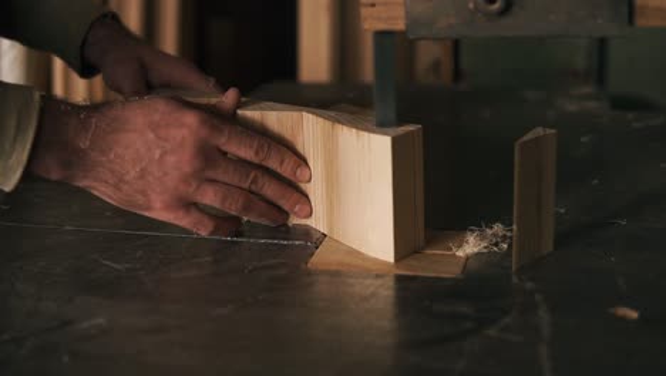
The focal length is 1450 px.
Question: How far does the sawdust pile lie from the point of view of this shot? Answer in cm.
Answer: about 100.7 cm

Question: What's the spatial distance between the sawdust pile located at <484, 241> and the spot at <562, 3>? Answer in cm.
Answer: about 18.3 cm

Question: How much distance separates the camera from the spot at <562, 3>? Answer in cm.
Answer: about 91.4 cm

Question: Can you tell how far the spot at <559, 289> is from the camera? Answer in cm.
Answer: about 92.1 cm

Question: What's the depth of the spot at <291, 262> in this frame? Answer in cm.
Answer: about 97.7 cm

